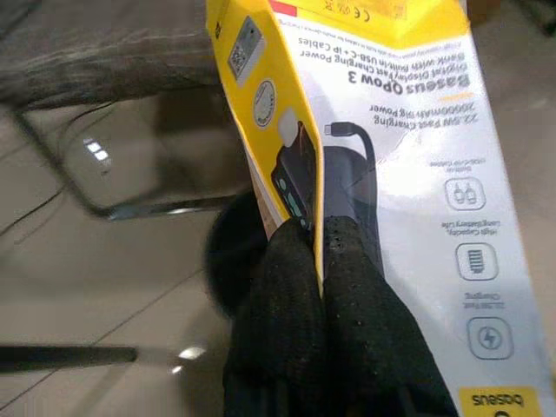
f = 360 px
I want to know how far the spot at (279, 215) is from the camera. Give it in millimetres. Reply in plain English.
The camera is separated from the spot at (279, 215) by 109 mm.
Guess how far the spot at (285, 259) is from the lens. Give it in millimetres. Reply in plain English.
From the lens, the spot at (285, 259) is about 72 mm away.
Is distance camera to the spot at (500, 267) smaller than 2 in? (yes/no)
no
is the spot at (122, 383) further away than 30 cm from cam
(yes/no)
yes
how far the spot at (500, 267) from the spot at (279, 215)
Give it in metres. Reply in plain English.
The vector from the spot at (500, 267) to the spot at (279, 215) has a length of 0.071 m.
